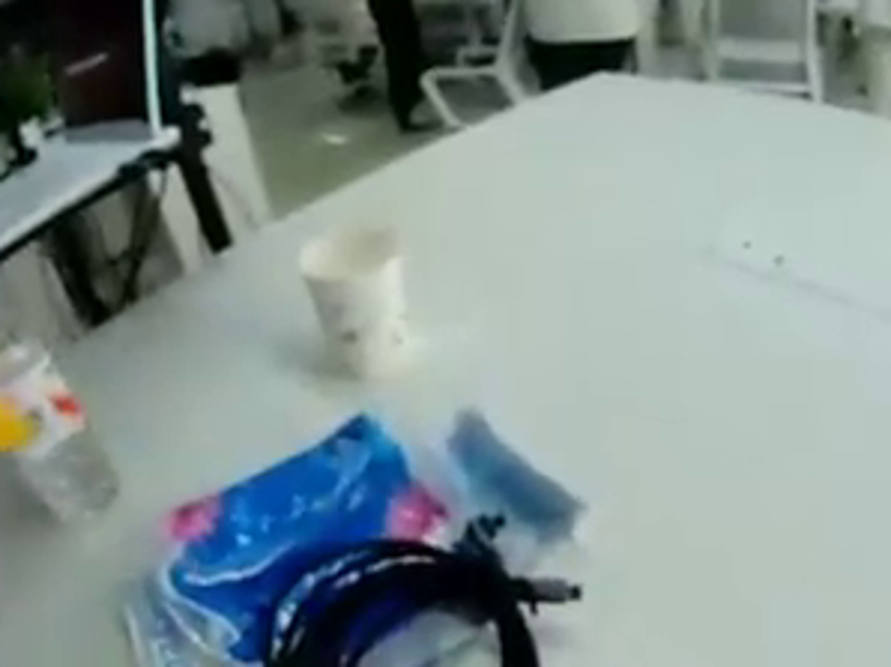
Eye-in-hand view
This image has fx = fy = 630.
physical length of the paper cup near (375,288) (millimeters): 100
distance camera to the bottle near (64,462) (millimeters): 328
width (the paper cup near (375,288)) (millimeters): 56
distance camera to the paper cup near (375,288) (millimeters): 378
